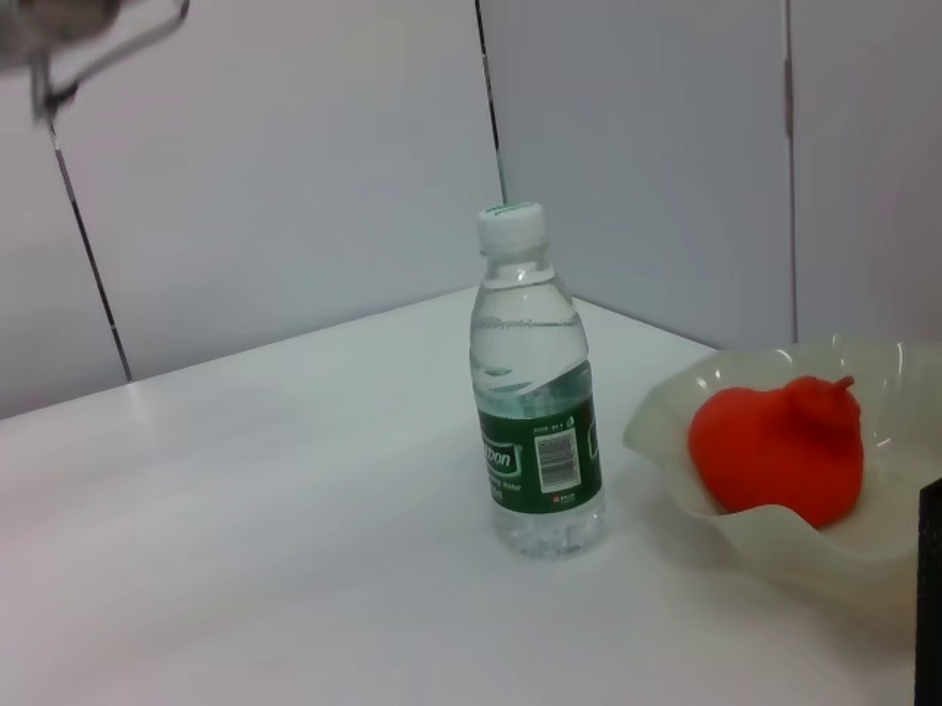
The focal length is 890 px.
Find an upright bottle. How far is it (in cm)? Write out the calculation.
Position in the image: (537, 386)
Edge pixels: (510, 205), (554, 555)
Size in the image = sqrt((554 - 510)**2 + (555 - 205)**2) = 353 px
Real size ~ 18.0 cm
Distance from the camera = focal length * real size / size in the image = 890 * 18.0 / 353 = 45.4 cm
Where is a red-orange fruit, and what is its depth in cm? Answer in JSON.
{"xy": [780, 449], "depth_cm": 43.8}
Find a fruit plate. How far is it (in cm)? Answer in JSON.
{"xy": [766, 531], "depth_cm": 37.8}
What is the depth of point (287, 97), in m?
0.815
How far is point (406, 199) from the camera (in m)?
0.893
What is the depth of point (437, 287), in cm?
93.5
